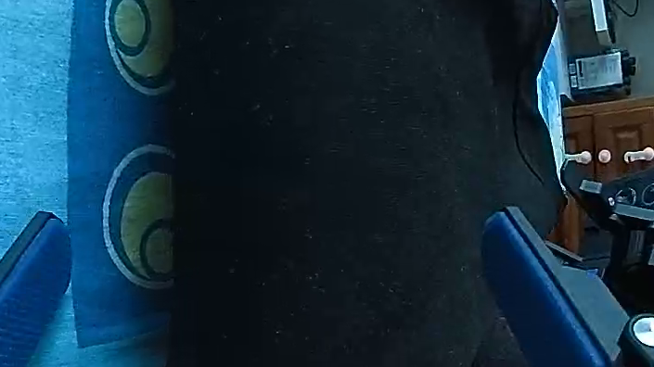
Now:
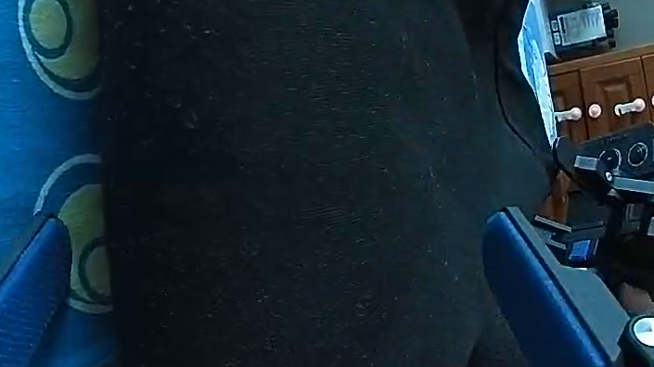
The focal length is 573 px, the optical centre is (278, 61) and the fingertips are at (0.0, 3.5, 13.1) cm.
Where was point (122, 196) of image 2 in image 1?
[187, 183]
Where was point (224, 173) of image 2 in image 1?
[278, 172]
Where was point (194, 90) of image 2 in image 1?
[271, 98]
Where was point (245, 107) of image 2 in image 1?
[302, 116]
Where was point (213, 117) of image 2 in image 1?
[275, 121]
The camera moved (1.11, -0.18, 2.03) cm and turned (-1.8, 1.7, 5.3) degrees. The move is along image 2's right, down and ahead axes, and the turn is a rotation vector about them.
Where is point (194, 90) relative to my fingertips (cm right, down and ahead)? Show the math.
In image 1: (271, 98)
Lens distortion: small
With the camera's turn undone = (271, 98) rotated by (1.8, -1.7, -5.3) degrees = (257, 81)
Disparity in x = 257 - 194 = 63 px
Pixels from centre = 257 - 278 = -21 px
Depth = (focal length × move right - pixels from centre × move ahead) / disparity = (573 × 1.11 - (-21) × 2.03) / 63 = (636.03 - (-42.63)) / 63 = 678.66 / 63 = 10.8 cm
Right of the camera = (x - centre x) × depth / focal length = (194 - 278) × 10.8 / 573 = -1.6 cm
Down from the camera = (y - centre y) × depth / focal length = (90 - 61) × 10.8 / 573 = 0.5 cm
From the fingertips = (right, down, depth) - fingertips = (-1.6, 0.5, 10.8) - (0.0, 3.5, 13.1) = (-1.6, -3.0, -2.3) cm
Would the fingertips close on that exact spot? no
